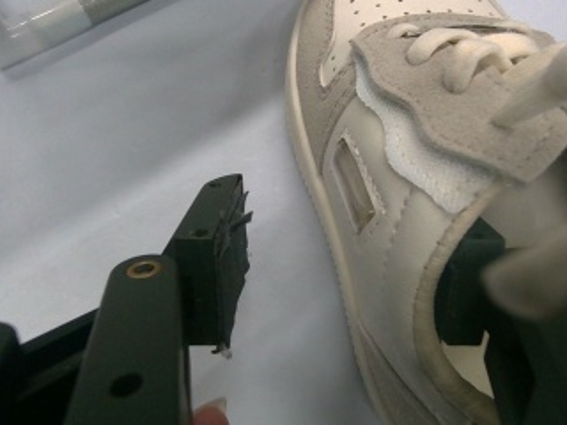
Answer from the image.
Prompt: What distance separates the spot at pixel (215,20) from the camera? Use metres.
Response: About 0.149 m.

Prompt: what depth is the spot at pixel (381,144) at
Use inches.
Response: About 2.9 in.

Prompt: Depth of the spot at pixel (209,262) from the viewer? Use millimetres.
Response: About 80 mm.

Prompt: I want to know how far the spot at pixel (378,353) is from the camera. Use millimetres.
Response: About 79 mm.

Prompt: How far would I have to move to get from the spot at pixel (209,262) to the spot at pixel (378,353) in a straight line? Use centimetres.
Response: About 3.9 cm.

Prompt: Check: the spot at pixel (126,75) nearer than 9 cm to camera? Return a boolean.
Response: False

